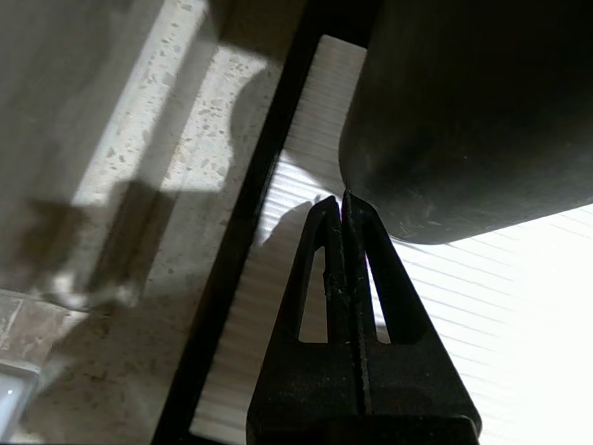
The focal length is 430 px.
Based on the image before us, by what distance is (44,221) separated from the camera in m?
0.138

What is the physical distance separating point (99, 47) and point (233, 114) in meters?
0.073

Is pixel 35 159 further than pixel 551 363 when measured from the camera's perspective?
No

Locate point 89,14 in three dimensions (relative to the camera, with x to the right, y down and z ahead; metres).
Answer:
(-0.062, -0.062, 0.131)

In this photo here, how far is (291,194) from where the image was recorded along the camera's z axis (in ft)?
0.494

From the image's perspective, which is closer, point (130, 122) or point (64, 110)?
point (64, 110)

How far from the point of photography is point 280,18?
0.716 feet

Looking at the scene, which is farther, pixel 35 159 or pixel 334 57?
pixel 334 57

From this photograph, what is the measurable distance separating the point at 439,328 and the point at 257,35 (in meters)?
0.161

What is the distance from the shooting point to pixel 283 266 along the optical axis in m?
0.143

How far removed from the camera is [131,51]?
159mm

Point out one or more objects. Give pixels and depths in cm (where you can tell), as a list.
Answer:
- dark tumbler (508, 109)
- white panel (541, 305): 15.5 cm

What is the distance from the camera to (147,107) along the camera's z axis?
16.2 centimetres

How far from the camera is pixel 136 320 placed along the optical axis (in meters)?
0.187

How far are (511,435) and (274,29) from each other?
0.201 metres

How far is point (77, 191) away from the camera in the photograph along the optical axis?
150 mm

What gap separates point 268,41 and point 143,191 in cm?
9.9

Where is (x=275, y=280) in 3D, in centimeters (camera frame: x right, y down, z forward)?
(-0.7, 1.9, 14.2)
